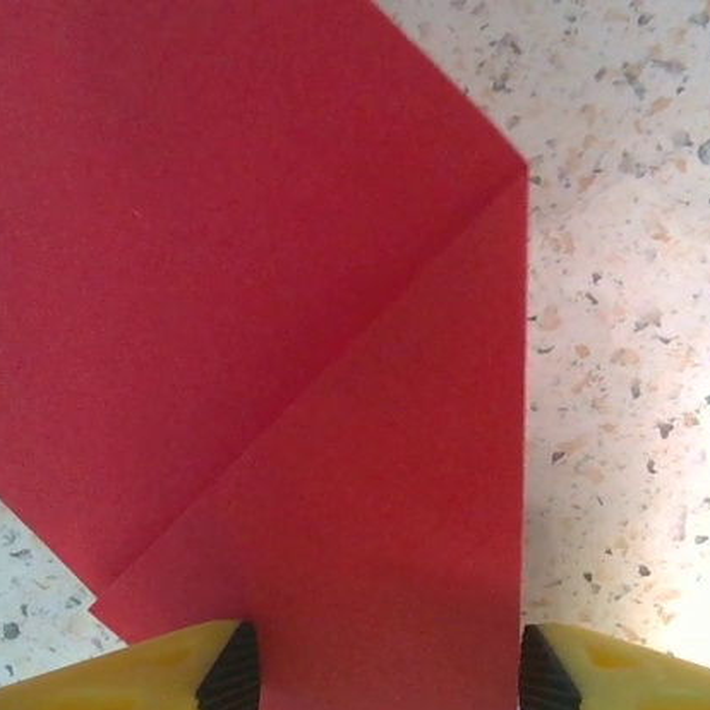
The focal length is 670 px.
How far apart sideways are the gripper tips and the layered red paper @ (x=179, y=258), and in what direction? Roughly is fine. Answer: left 3 cm
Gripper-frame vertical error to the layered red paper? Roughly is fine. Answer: up 5 cm
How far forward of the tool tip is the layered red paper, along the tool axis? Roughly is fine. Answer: 4 cm
